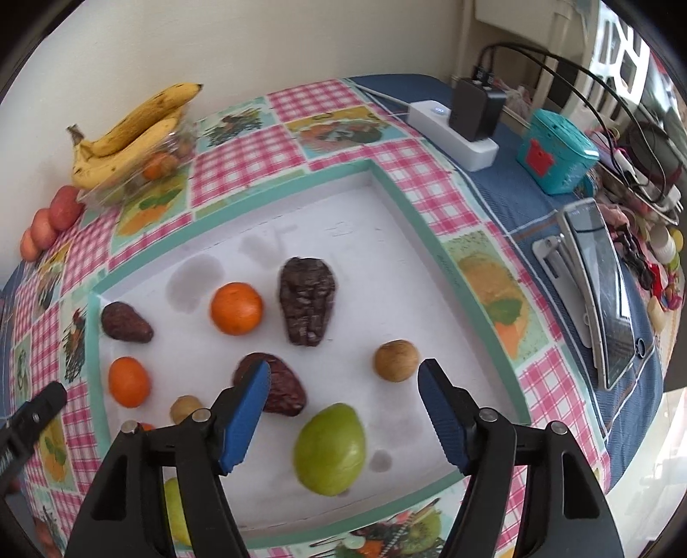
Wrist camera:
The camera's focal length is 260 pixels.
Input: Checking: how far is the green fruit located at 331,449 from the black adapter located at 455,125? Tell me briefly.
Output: Around 30.8 cm.
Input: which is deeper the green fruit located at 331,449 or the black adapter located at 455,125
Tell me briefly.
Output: The black adapter, it's more distant.
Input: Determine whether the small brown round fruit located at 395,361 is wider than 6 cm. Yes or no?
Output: No
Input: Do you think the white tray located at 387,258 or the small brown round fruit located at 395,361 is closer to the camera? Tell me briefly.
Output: Closer: the small brown round fruit
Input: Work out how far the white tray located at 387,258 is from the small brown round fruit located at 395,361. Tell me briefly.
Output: Straight line: 8.2 cm.
